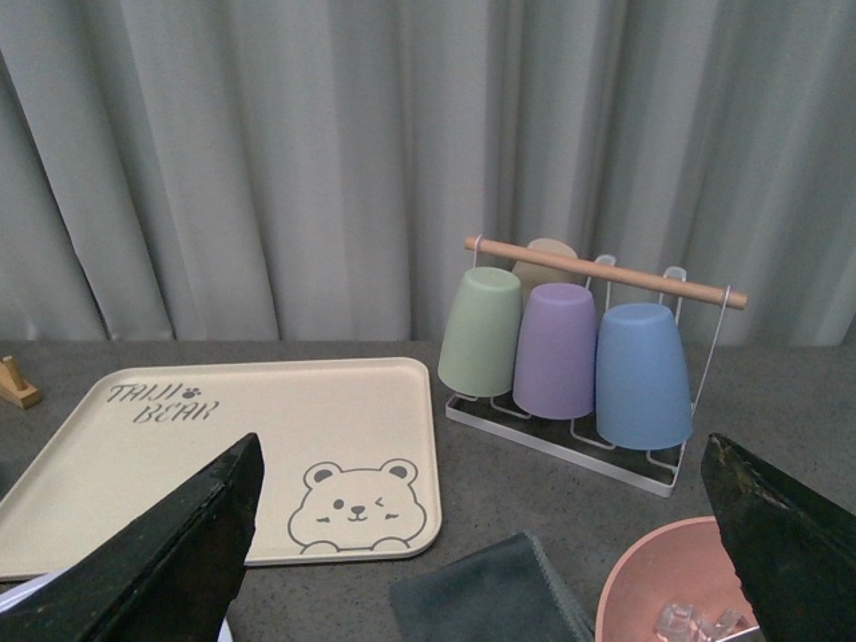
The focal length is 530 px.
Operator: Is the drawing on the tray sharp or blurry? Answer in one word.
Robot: Sharp
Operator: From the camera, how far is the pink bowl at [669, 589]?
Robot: 337 mm.
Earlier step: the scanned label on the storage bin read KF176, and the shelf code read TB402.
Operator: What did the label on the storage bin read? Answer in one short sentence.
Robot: The storage bin label read KF176.
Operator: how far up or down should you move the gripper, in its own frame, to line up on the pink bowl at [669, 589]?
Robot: Down: 244 mm.
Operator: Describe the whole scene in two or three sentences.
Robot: A dark grey surface in front of a grey curtain holds a cream tray with a bear drawing and a rack of upside-down cups. A dark folded cloth and a pink bowl with clear pieces inside are near the front. Two dark gripper fingers reach in from the left and right edges.
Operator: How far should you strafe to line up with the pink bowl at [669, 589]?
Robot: Right: 145 mm.
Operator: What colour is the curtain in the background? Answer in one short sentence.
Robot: The curtain is grey.
